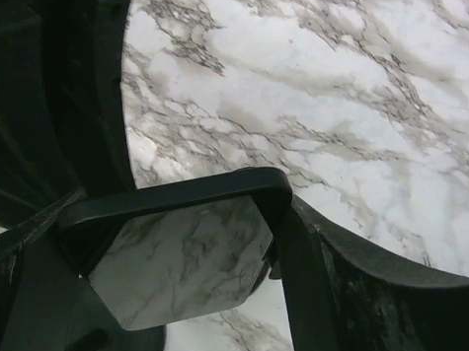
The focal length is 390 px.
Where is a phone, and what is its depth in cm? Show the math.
Position in the image: (177, 252)
Endpoints: (80, 271), (272, 233)
Size in pixels = sqrt((272 - 80)^2 + (271 - 233)^2) = 196 px
Actual size: about 6.8 cm
Depth = focal length * actual size / size in pixels = 390 * 6.8 / 196 = 13.5 cm
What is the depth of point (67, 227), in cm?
11.2
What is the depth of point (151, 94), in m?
0.413
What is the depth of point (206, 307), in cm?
16.8
